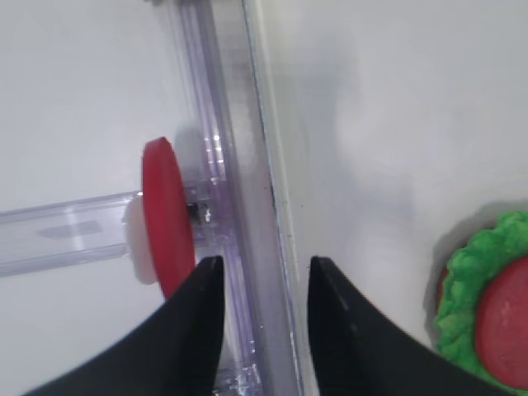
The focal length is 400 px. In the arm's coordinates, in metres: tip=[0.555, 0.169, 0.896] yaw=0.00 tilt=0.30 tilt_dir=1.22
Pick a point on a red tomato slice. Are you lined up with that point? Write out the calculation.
Red tomato slice: pixel (167, 222)
Spot straight below the gripper: (244, 211)
Error right in the picture ≈ -0.032 m
Error up in the picture ≈ 0.010 m (measured in the arm's xy plane; from this camera angle, the point appears below the landing spot)
Picture right, in the arm's axes = (cos(yaw), sin(yaw)) = (cos(0.00), sin(0.00)) = (1.000, 0.000)
Picture up, in the arm's axes = (-sin(yaw), cos(yaw)) = (0.000, 1.000)
Move = error right × picture right + error up × picture up = -0.032 × (1.000, 0.000) + 0.010 × (0.000, 1.000) = (-0.032, 0.010) m
Target = tip + move = (0.555, 0.169) + (-0.032, 0.010) = (0.523, 0.179) m
Distance to move = √((-0.032)² + 0.010²) = 0.034 m
Lined up (within 0.02 m)? 0.034 ≥ 0.02, so no
